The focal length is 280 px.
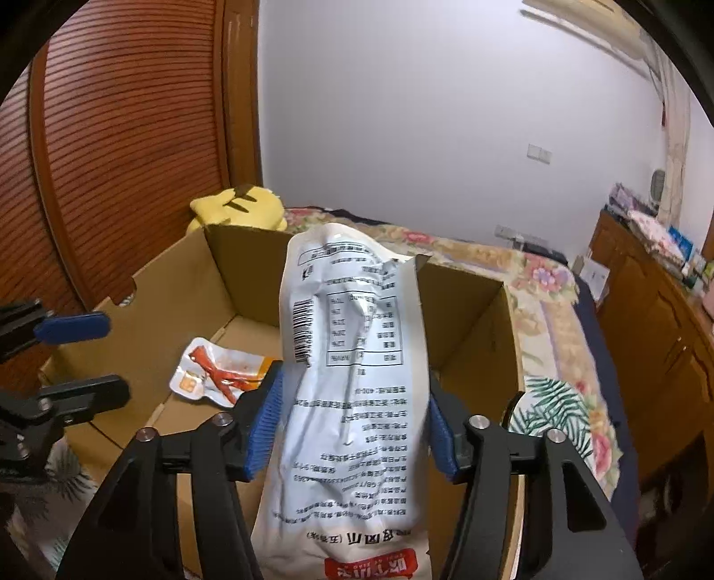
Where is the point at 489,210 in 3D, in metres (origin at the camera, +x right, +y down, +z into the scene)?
(0.937, -0.573, 1.614)

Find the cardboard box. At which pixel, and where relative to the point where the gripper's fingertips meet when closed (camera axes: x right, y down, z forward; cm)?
(473,312), offset (10.5, -2.2, 9.1)

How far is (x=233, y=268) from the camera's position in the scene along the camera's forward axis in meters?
0.29

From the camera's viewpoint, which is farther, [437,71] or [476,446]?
[437,71]

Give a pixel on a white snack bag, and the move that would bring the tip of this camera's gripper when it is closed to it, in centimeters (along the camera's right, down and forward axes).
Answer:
(352,356), offset (0.0, -1.6, -3.6)

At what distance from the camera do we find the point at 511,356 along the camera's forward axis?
0.469ft

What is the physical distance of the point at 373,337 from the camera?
9.6 cm

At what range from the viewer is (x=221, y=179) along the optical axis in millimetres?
938

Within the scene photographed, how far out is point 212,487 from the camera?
4.7 cm

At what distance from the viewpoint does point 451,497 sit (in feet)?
0.44

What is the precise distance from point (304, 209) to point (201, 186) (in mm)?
483

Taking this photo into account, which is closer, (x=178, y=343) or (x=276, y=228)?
(x=178, y=343)

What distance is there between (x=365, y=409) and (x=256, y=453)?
0.125ft

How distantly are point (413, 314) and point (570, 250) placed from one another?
7.101 feet

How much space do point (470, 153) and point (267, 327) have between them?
1.68 meters

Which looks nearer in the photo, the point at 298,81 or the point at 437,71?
the point at 437,71

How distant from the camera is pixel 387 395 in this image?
88 mm

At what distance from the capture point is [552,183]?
1.32m

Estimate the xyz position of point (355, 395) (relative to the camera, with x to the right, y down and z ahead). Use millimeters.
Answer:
(2, 34, 88)
